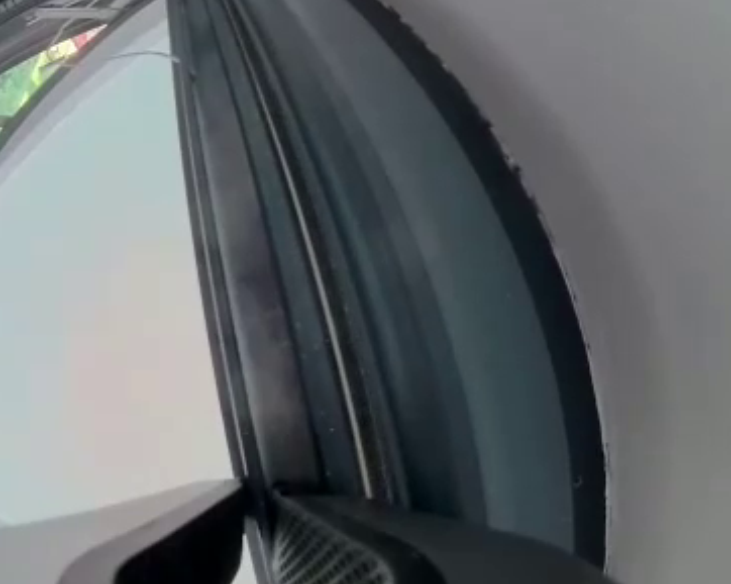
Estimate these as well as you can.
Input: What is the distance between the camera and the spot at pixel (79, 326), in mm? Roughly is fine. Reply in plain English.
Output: The distance from the camera to the spot at pixel (79, 326) comes out to 228 mm.
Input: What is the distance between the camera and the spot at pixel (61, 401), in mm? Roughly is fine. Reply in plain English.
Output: The distance from the camera to the spot at pixel (61, 401) comes out to 208 mm.
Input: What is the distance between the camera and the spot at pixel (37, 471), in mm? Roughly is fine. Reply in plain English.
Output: The distance from the camera to the spot at pixel (37, 471) comes out to 181 mm.
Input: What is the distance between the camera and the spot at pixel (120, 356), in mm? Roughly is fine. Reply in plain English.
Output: The distance from the camera to the spot at pixel (120, 356) comes out to 218 mm.
